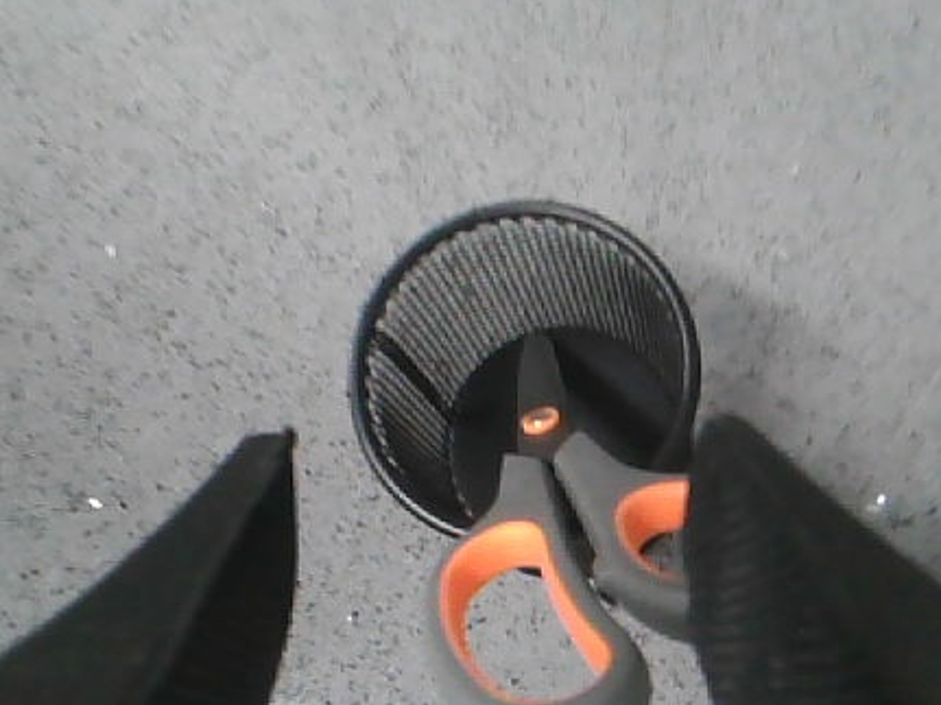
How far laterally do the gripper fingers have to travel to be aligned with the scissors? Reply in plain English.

Seen from the wrist camera, the scissors is offset from the fingertips by 1.5 cm right.

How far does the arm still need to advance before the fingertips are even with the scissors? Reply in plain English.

To be level with the scissors, the gripper must still advance 10.3 cm.

